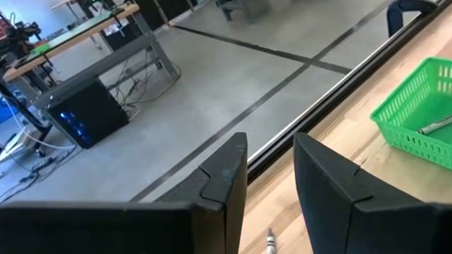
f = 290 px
**Measure the sideways offset of the green basket located at (448, 86) from the jaws. Use metres.**
right by 0.282 m

**What is the depth value of the green basket located at (448, 86), in metres?**
0.412 m

